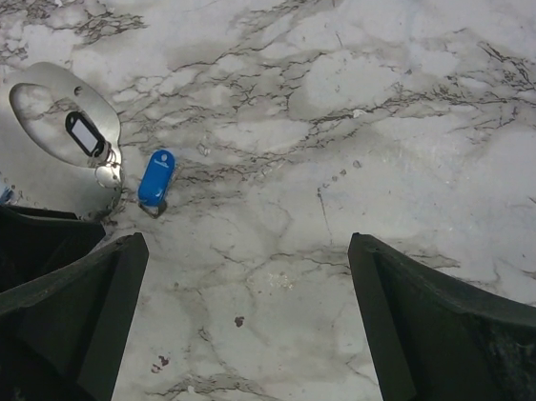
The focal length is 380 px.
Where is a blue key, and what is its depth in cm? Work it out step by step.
Pixel: (156, 176)
Endpoints: (147, 213), (164, 149)
Size in the image = sqrt((164 - 147)^2 + (213 - 149)^2) = 66 px
Real size: about 5.6 cm
Distance from the camera = focal length * real size / size in the image = 380 * 5.6 / 66 = 32.2 cm
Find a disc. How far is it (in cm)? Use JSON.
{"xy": [42, 146], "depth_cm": 33.9}
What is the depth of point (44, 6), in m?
0.333
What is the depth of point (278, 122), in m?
0.288
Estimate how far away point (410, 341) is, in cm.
9.2
